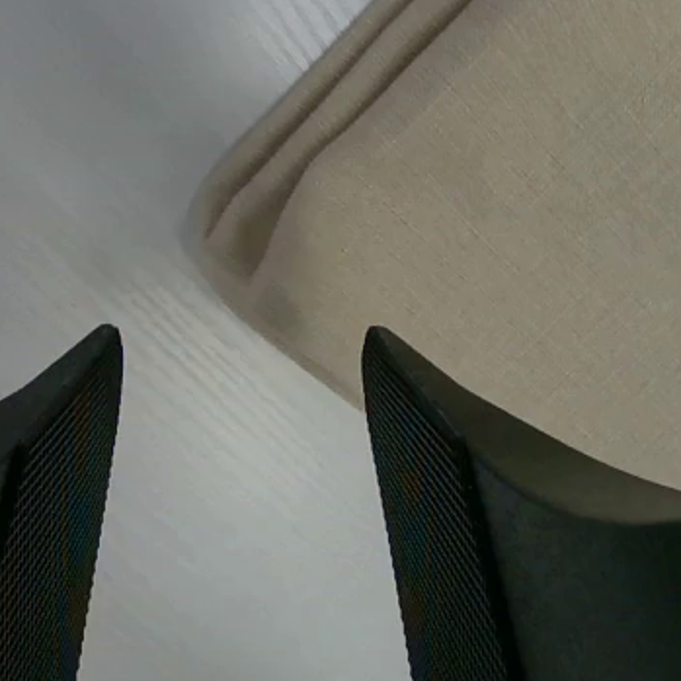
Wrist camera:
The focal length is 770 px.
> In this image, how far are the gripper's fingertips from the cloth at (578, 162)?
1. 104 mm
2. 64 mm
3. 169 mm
1. 104 mm
